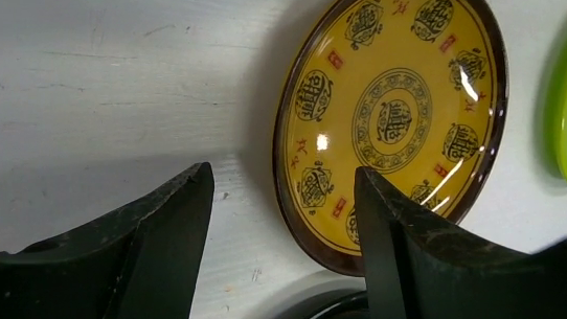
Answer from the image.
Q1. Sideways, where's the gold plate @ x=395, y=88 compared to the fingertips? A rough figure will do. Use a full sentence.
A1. The lateral move that lines the hand up with the gold plate is 54 millimetres to the right.

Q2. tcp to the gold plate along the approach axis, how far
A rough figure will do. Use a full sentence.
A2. Along the gripper's pointing direction, the gold plate lies ahead of the fingertips by 63 millimetres.

